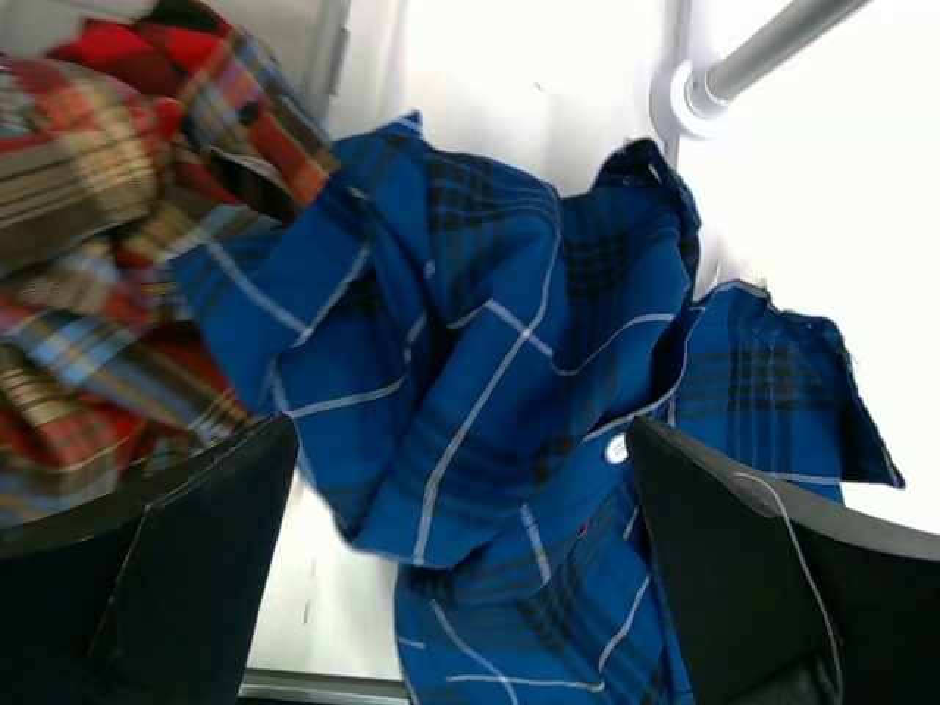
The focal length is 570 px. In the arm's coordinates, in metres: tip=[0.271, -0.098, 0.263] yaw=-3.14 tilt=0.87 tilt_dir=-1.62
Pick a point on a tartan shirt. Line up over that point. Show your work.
Tartan shirt: pixel (461, 331)
Spot straight below the gripper: (454, 408)
Offset right in the image ≈ 0.003 m
Offset up in the image ≈ 0.031 m
Image right, in the arm's axes = (cos(yaw), sin(yaw)) = (cos(-3.14), sin(-3.14)) = (-1.000, -0.002)
Image up, in the arm's axes = (-sin(yaw), cos(yaw)) = (0.002, -1.000)
Move = offset right · image right + offset up · image up = 0.003 · (-1.000, -0.002) + 0.031 · (0.002, -1.000) = (-0.003, -0.031) m
New position = tip + move = (0.271, -0.098) + (-0.003, -0.031) = (0.268, -0.129) m
Distance to move = √((-0.003)² + (-0.031)²) = 0.031 m
Lined up already (within 0.02 m)? 0.031 ≥ 0.02, so no
